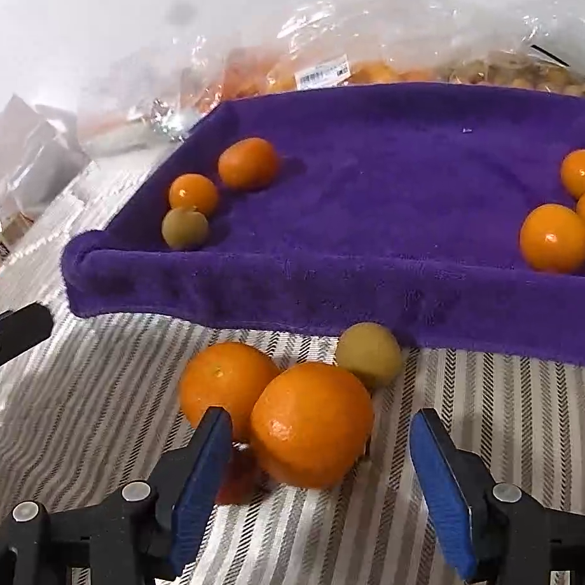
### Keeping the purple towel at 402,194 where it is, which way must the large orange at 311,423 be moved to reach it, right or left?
right

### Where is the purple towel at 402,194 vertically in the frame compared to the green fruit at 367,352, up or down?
up

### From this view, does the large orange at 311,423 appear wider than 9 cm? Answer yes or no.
no

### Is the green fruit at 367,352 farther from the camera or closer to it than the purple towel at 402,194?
closer

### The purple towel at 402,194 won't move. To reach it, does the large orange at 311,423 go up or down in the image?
up

